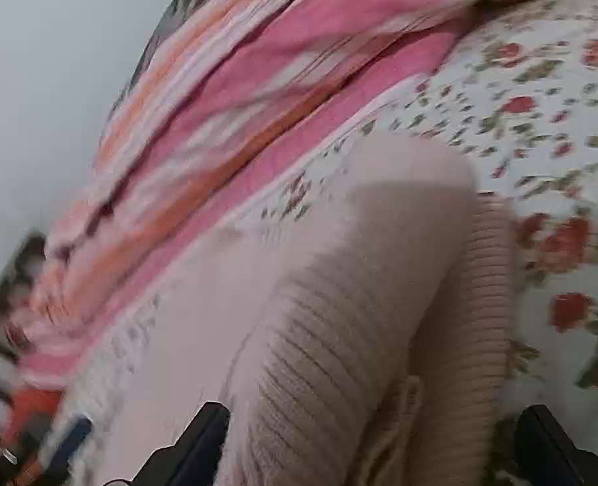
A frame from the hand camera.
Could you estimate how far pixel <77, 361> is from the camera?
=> approx. 83.5 cm
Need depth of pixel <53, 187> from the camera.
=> approx. 109.8 cm
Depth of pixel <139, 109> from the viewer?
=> approx. 50.0 cm
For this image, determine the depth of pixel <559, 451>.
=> approx. 6.5 cm
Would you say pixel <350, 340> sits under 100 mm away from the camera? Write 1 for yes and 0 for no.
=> 1
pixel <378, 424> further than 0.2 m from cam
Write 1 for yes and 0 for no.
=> 0
